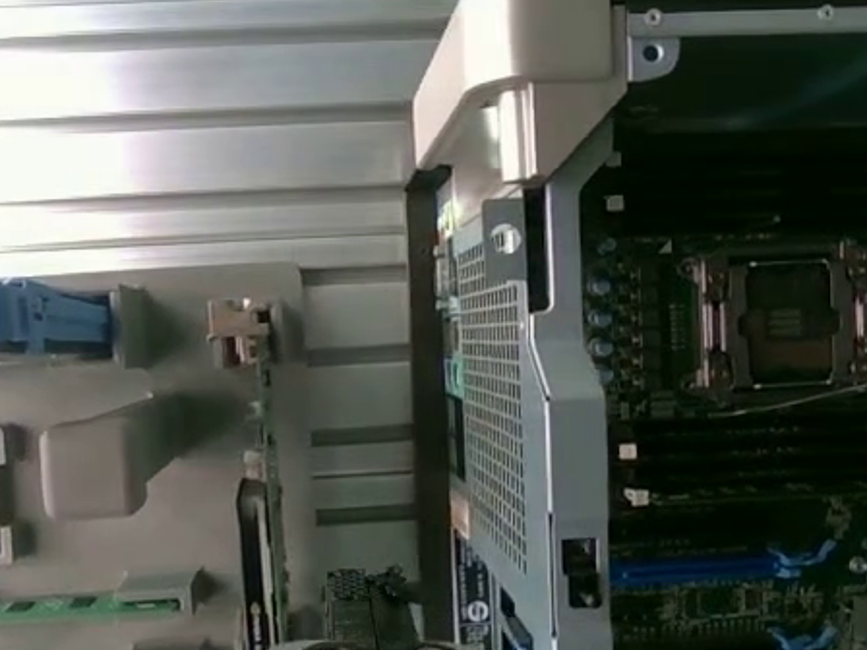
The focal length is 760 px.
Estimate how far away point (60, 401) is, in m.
0.367
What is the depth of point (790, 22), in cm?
21.2
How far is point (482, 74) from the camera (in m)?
0.214
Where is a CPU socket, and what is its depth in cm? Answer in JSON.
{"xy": [784, 324], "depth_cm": 36.2}
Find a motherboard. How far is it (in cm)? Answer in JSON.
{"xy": [771, 271], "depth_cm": 36.2}
